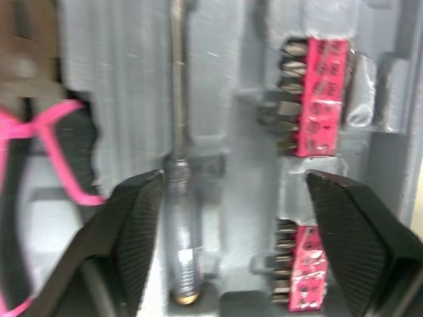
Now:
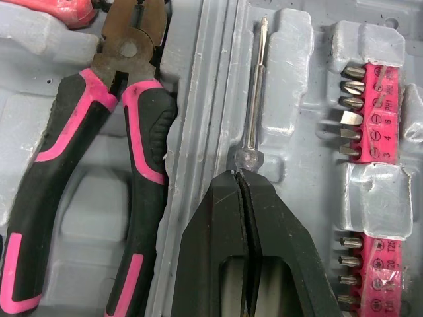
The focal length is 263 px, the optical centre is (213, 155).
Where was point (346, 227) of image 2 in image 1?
[281, 217]
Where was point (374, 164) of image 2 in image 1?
[311, 158]
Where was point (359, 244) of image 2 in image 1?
[294, 230]
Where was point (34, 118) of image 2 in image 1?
out of view
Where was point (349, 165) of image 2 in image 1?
[285, 160]
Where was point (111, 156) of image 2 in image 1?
[53, 180]
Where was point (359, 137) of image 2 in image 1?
[297, 128]
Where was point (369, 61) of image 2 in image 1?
[311, 35]
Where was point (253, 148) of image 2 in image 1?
[185, 159]
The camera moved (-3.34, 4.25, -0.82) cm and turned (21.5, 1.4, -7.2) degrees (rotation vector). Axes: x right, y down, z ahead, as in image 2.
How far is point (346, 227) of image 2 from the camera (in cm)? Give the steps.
Same point in image 1: (281, 217)
Lens distortion: small
With the camera's turn undone = (281, 217) rotated by (-21.5, -1.4, 7.2) degrees = (270, 346)
Parallax in y = 346 - 227 = 119 px
Pixels from centre = 346 - 155 = 191 px
Depth = (focal length * move down - pixels from centre * move ahead) / parallax = (263 * 4.25 - 191 * (-0.82)) / 119 = (1117.75 - (-156.62)) / 119 = 1274.37 / 119 = 10.7 cm
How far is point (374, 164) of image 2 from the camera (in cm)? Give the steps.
Same point in image 1: (311, 158)
Lens distortion: small
With the camera's turn undone = (311, 158) rotated by (-21.5, -1.4, 7.2) degrees = (304, 275)
Parallax in y = 275 - 164 = 111 px
Pixels from centre = 275 - 155 = 120 px
Depth = (focal length * move down - pixels from centre * move ahead) / parallax = (263 * 4.25 - 120 * (-0.82)) / 111 = (1117.75 - (-98.4)) / 111 = 1216.15 / 111 = 11.0 cm
